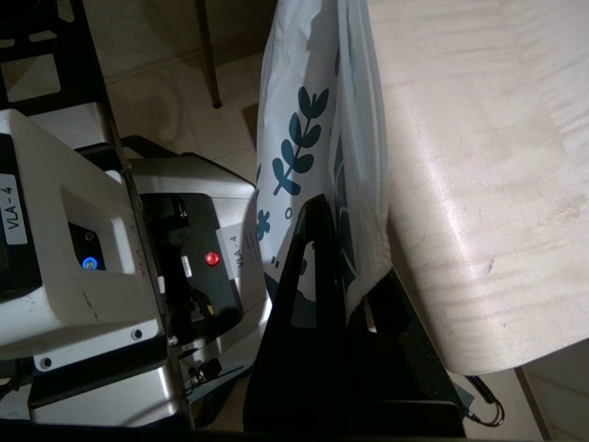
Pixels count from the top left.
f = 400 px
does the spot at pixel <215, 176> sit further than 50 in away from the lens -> No.
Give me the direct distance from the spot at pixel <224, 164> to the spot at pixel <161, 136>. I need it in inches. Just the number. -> 7.8
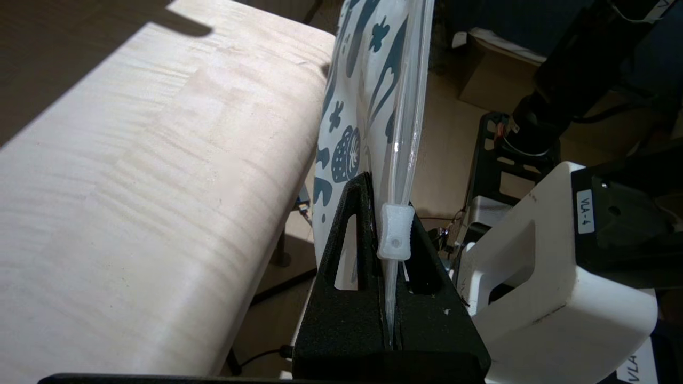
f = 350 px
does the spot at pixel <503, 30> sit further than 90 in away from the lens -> No.
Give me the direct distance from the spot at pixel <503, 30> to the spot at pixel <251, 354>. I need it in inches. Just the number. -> 52.3
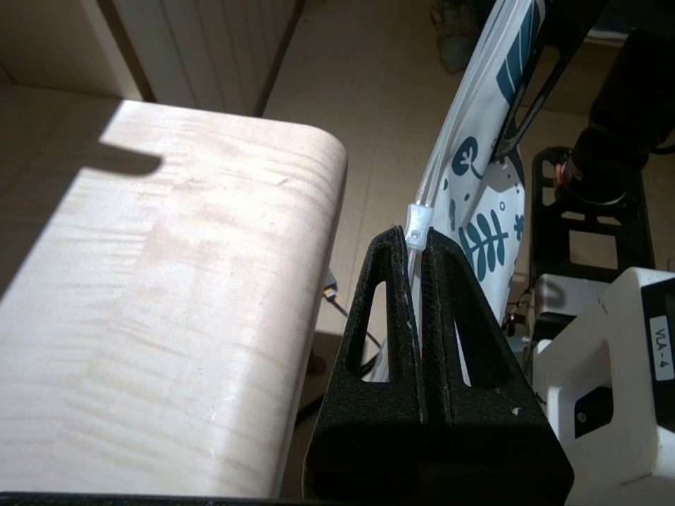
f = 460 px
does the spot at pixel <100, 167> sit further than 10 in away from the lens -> Yes.
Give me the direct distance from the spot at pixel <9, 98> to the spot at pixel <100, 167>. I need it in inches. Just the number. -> 5.1
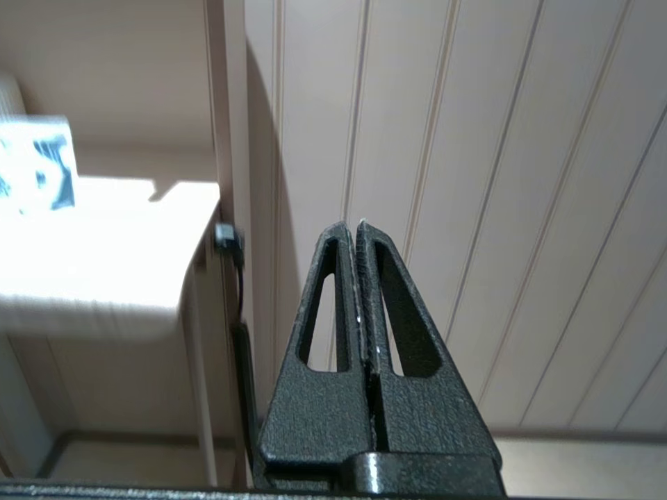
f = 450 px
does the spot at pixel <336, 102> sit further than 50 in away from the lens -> No.
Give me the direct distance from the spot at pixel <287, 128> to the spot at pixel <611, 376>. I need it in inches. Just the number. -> 35.7
